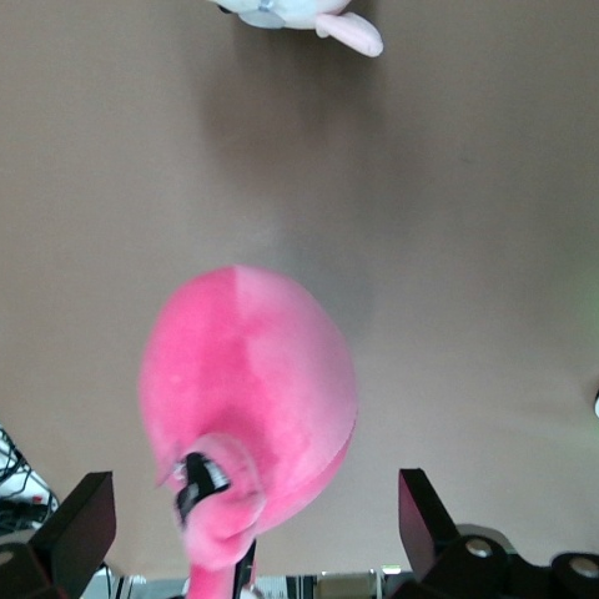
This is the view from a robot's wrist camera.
Is the pink toy at (x=270, y=462) past the 7 centimetres mark from the gripper's fingertips when measured in a straight line?
a: No
b: Yes
b
Is it true that advancing the gripper 7 centimetres would make its fingertips overshoot the ear at (x=348, y=28)?
a: No
b: Yes
a
In the camera image, which side of the ear at (x=348, y=28) is the hand on: right or left?
a: right
b: left
b
Down or up in the picture: which way must the pink toy at (x=270, y=462) go to end up at the ear at (x=348, y=28)?
a: down
b: up
b
